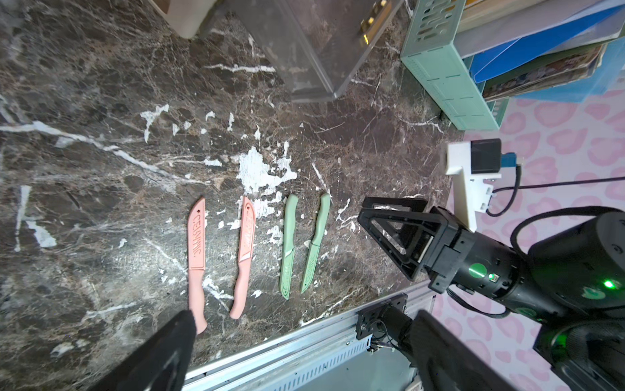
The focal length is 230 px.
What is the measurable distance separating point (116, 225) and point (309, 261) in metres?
0.270

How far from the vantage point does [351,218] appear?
44.2cm

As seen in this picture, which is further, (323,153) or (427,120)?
(427,120)

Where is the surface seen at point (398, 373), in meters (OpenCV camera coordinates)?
(0.277, 0.538, 0.745)

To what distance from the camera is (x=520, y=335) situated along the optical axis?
2.106 feet

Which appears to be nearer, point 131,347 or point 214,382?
point 131,347

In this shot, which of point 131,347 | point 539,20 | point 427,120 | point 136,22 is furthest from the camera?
point 427,120

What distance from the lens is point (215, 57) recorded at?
0.245 meters

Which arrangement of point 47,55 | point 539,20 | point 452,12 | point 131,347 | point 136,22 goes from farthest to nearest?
point 452,12
point 539,20
point 131,347
point 136,22
point 47,55

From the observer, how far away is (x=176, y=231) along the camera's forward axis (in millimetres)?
259

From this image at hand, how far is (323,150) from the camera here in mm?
365

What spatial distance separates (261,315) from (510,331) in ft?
2.377

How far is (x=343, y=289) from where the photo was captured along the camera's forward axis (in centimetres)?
47.7

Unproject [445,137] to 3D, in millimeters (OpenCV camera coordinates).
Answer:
(341, -140, 598)

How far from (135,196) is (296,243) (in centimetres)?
22.7

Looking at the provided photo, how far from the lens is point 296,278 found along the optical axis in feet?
1.280

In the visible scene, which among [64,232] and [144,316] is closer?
[64,232]

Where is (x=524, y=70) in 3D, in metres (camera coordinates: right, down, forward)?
(0.385, -0.212, 0.427)

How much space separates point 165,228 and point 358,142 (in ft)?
1.059

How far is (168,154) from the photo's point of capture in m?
0.238

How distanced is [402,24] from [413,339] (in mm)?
483

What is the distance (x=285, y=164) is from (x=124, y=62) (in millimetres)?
200

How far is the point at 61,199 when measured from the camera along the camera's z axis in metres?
0.196
